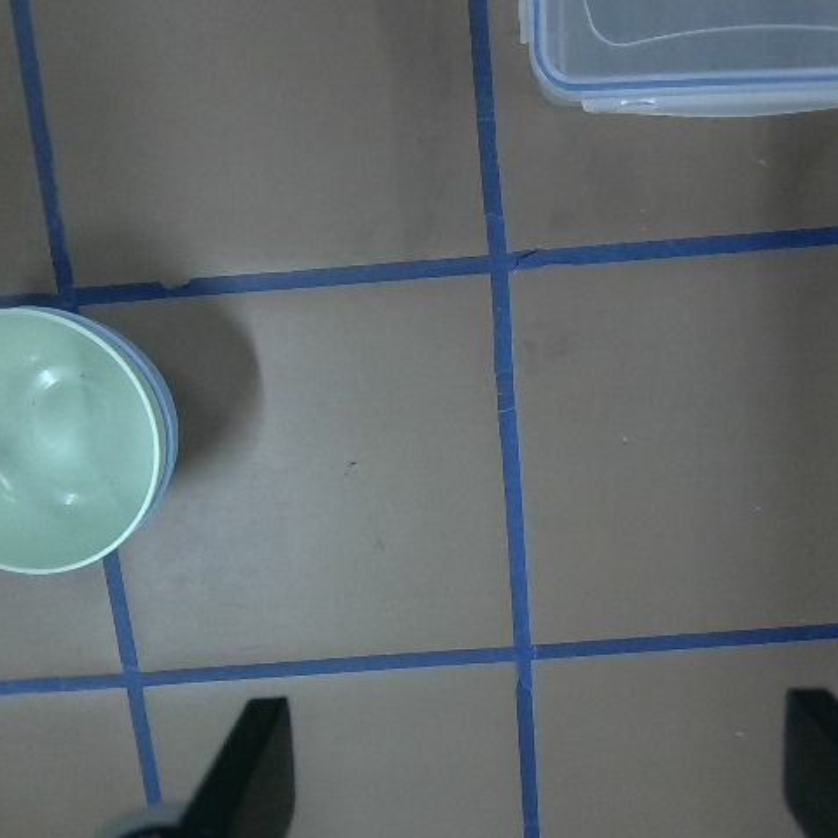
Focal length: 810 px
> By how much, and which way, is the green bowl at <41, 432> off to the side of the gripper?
left: 260 millimeters
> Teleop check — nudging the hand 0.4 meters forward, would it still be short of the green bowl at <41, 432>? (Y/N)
N
